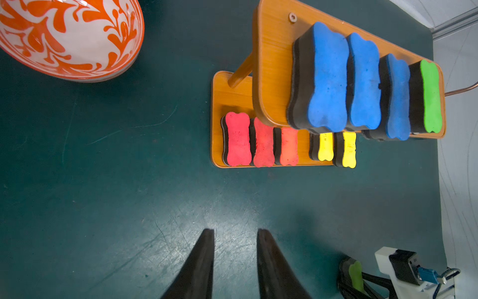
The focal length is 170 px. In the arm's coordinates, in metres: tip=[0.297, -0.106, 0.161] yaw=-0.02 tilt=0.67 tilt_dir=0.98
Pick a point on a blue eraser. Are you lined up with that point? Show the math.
Blue eraser: pixel (364, 108)
Where the gripper would land if lowered vertically: (193, 192)
Error right in the picture ≈ 0.100 m
Error up in the picture ≈ 0.078 m
Picture right, in the arm's axes = (cos(yaw), sin(yaw)) = (cos(-0.02), sin(-0.02)) = (1.000, -0.020)
Picture up, in the arm's axes = (-sin(yaw), cos(yaw)) = (0.020, 1.000)
Move = error right × picture right + error up × picture up = 0.100 × (1.000, -0.020) + 0.078 × (0.020, 1.000) = (0.102, 0.076) m
Target = tip + move = (0.297, -0.106) + (0.102, 0.076) = (0.399, -0.030) m
Distance to move = √(0.102² + 0.076²) = 0.127 m
Lined up (within 0.02 m)? 0.127 ≥ 0.02, so no
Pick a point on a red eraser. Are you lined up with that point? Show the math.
Red eraser: pixel (234, 122)
Where the gripper would land if lowered vertically: (193, 192)
Error right in the picture ≈ 0.050 m
Error up in the picture ≈ 0.090 m
Picture right, in the arm's axes = (cos(yaw), sin(yaw)) = (cos(-0.02), sin(-0.02)) = (1.000, -0.020)
Picture up, in the arm's axes = (-sin(yaw), cos(yaw)) = (0.020, 1.000)
Move = error right × picture right + error up × picture up = 0.050 × (1.000, -0.020) + 0.090 × (0.020, 1.000) = (0.052, 0.089) m
Target = tip + move = (0.297, -0.106) + (0.052, 0.089) = (0.349, -0.017) m
Distance to move = √(0.052² + 0.089²) = 0.103 m
Lined up (within 0.02 m)? 0.103 ≥ 0.02, so no
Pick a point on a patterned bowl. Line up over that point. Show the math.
Patterned bowl: pixel (78, 40)
Where the gripper would land if lowered vertically: (193, 192)
Error right in the picture ≈ -0.127 m
Error up in the picture ≈ 0.163 m
Picture right, in the arm's axes = (cos(yaw), sin(yaw)) = (cos(-0.02), sin(-0.02)) = (1.000, -0.020)
Picture up, in the arm's axes = (-sin(yaw), cos(yaw)) = (0.020, 1.000)
Move = error right × picture right + error up × picture up = -0.127 × (1.000, -0.020) + 0.163 × (0.020, 1.000) = (-0.124, 0.166) m
Target = tip + move = (0.297, -0.106) + (-0.124, 0.166) = (0.173, 0.060) m
Distance to move = √((-0.124)² + 0.166²) = 0.207 m
Lined up already (within 0.02 m)? 0.207 ≥ 0.02, so no
